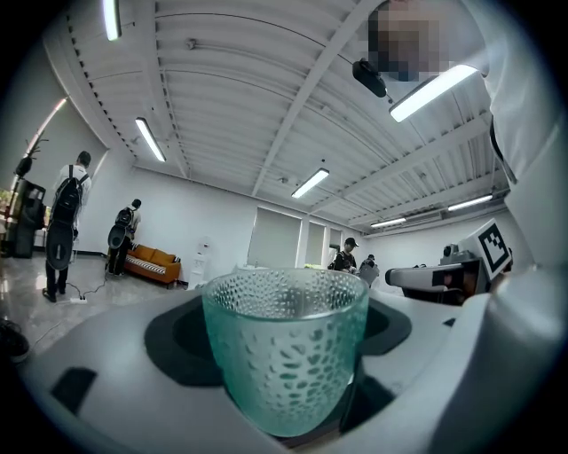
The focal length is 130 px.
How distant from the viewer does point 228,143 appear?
2.053 metres

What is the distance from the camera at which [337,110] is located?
50.16 inches

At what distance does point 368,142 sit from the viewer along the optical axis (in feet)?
5.252

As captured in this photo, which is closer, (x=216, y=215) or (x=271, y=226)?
(x=216, y=215)

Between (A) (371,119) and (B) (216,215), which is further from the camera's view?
(B) (216,215)

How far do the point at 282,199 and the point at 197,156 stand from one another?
97.09 inches

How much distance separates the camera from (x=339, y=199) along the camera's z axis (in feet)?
10.263

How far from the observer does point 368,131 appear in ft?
4.709

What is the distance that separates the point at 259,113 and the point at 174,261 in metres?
3.446

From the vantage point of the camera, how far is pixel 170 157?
2431 millimetres

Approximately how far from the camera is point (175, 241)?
9.066 ft

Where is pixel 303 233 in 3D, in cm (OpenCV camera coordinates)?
(65.0, 28.1, 426.5)

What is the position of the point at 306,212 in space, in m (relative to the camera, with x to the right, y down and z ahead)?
(0.720, -0.396, 4.163)

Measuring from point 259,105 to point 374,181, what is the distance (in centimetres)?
229.4

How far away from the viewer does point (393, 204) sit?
3.048m

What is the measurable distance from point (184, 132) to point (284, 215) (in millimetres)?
3280

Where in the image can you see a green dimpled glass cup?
(287, 355)

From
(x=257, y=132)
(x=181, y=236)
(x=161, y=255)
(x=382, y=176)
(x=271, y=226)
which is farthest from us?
(x=271, y=226)
